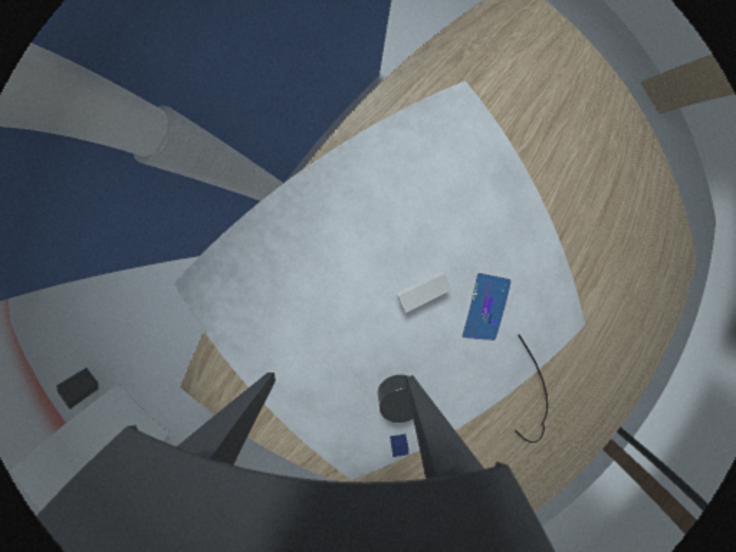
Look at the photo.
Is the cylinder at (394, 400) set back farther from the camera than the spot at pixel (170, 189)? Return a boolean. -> false
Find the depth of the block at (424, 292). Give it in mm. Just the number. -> 283
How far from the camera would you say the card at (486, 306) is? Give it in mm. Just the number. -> 302
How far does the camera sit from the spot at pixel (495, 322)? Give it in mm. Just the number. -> 306
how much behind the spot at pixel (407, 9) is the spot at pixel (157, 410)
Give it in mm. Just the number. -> 327
